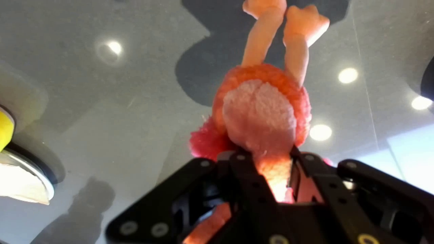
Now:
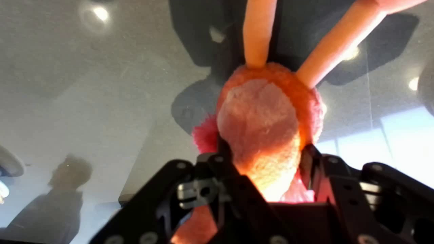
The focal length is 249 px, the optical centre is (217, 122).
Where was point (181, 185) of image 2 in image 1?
on the gripper
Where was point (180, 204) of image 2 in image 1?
on the gripper
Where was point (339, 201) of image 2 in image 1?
on the gripper
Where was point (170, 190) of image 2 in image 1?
on the gripper
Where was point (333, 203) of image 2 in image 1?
on the gripper
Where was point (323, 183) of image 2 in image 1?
on the gripper
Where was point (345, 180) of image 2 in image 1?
on the gripper
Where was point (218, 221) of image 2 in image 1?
on the gripper
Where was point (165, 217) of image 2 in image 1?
on the gripper
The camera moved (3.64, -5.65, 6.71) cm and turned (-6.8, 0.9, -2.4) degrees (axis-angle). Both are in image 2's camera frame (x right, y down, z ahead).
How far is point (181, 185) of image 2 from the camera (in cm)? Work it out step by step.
Same point in image 1: it moves with the camera, so can't triangulate
Depth by eye: about 10.8 cm
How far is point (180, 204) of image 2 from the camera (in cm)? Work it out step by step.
Same point in image 1: it moves with the camera, so can't triangulate
Depth by eye: about 11.6 cm
